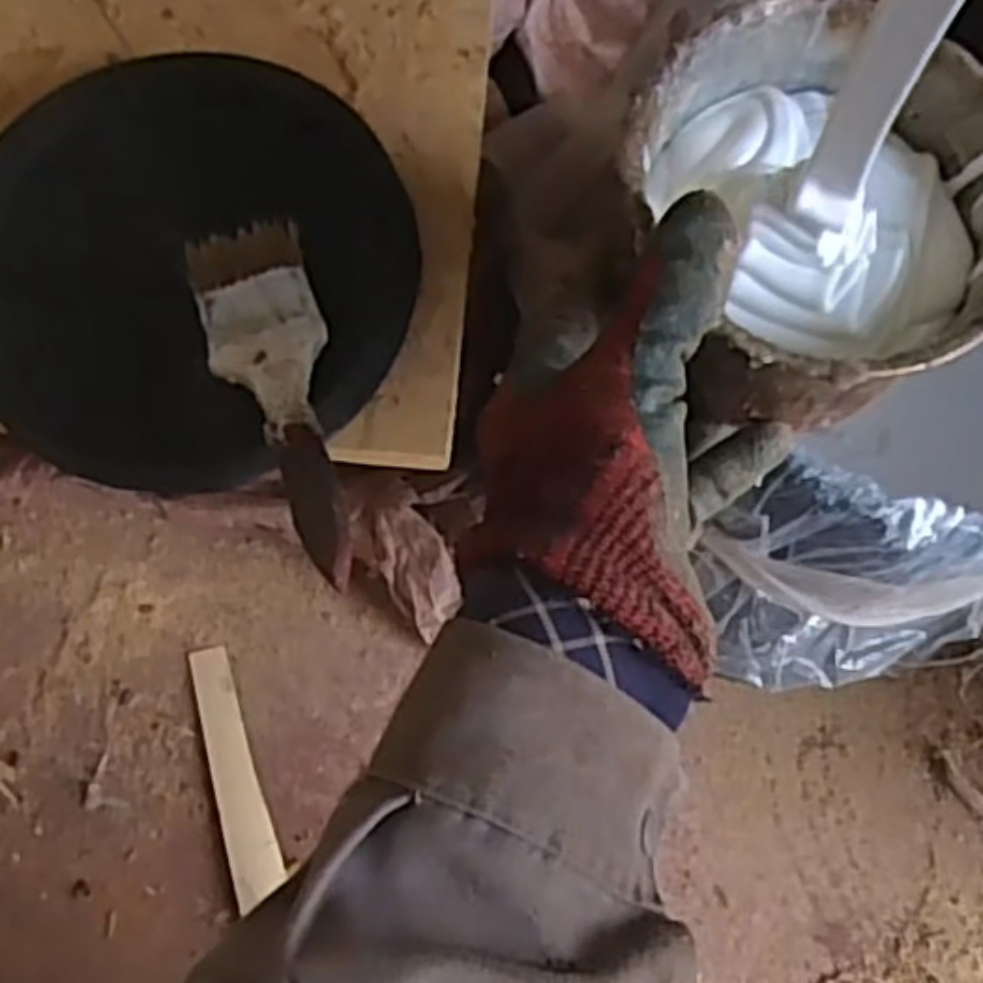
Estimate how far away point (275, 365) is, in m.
0.46
